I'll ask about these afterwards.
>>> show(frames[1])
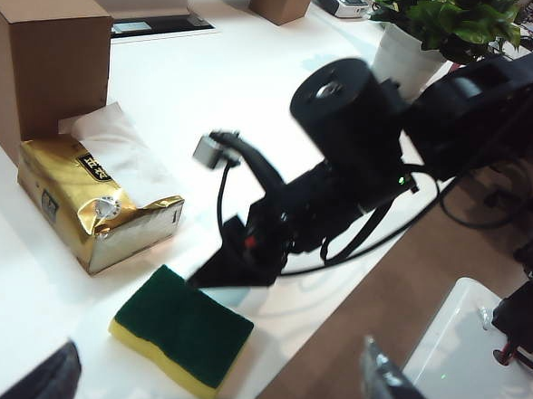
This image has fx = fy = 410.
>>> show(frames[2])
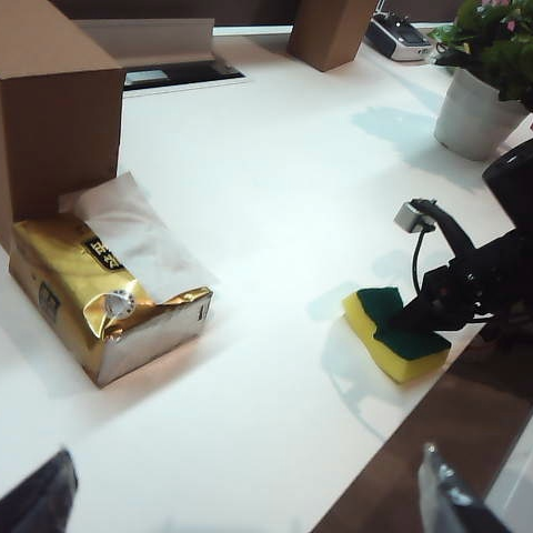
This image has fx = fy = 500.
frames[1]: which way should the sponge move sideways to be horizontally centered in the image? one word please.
Right
